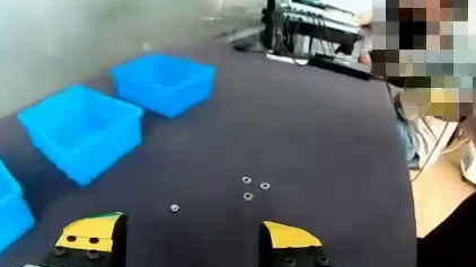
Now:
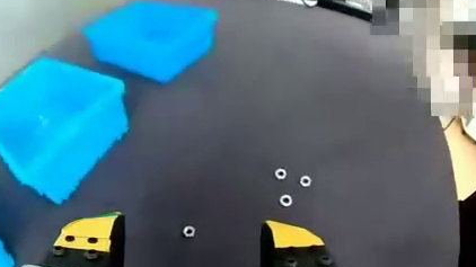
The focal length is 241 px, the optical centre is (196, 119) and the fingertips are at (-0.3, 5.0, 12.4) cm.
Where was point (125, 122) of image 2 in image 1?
[140, 139]
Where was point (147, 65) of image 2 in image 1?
[159, 102]
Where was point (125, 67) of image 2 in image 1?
[141, 103]
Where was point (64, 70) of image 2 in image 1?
[96, 95]
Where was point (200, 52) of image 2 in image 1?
[202, 97]
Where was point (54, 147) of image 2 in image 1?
[84, 145]
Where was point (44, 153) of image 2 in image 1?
[76, 149]
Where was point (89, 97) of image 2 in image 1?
[115, 117]
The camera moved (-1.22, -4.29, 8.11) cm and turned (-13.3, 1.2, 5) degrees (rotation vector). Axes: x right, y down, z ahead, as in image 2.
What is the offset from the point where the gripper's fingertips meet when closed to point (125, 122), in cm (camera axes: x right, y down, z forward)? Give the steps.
Match in image 1: (140, 139)
Lens distortion: small
Corrected for the turn = (140, 139) rotated by (13.3, -1.2, -5) degrees = (134, 88)
Disparity in y = 88 - 122 = -34 px
Pixels from centre = 88 - 119 = -31 px
Depth = (focal length × move down - pixels from centre × move ahead) / disparity = (241 × (-4.29) - (-31) × 8.11) / (-34) = (-1033.89 - (-251.41)) / (-34) = -782.48 / (-34) = 23.0 cm
Right of the camera ≈ -7.0 cm
Down from the camera ≈ 0.3 cm
Offset = (right, down, depth) - fingertips = (-7.0, 0.3, 23.0) - (-0.3, 5.0, 12.4) = (-6.7, -4.7, 10.6) cm
Would the fingertips close on that exact spot? no
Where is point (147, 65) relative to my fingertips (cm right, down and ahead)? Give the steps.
Match in image 1: (159, 102)
Lens distortion: too large to triangulate
Depth ≈ 28.4 cm
Right of the camera ≈ -6.0 cm
Down from the camera ≈ -6.5 cm
Offset = (right, down, depth) - fingertips = (-6.0, -6.5, 28.4) - (-0.3, 5.0, 12.4) = (-5.7, -11.5, 16.0) cm
Would the fingertips close on that exact spot? no
